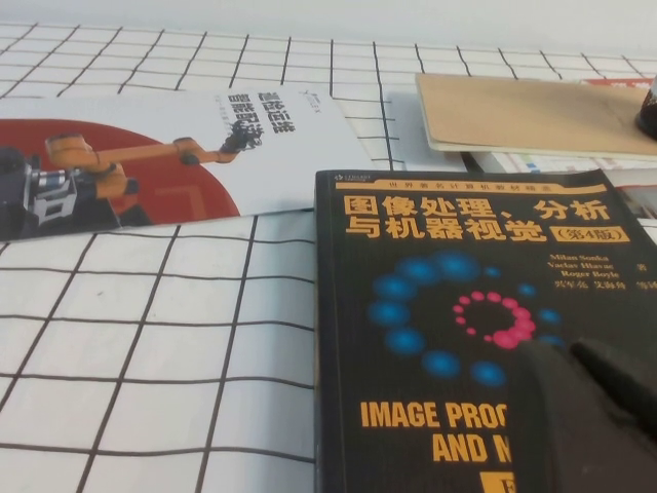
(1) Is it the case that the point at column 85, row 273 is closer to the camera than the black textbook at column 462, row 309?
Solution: no
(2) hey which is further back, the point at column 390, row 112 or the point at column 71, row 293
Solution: the point at column 390, row 112
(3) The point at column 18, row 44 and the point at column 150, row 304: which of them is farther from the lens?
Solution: the point at column 18, row 44
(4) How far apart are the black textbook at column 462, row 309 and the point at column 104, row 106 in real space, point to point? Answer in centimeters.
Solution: 39.3 cm
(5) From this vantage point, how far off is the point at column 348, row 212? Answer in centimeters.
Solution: 36.5 cm
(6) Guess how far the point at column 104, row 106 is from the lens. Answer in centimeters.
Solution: 54.9 cm
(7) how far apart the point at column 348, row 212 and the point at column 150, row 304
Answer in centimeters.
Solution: 12.4 cm
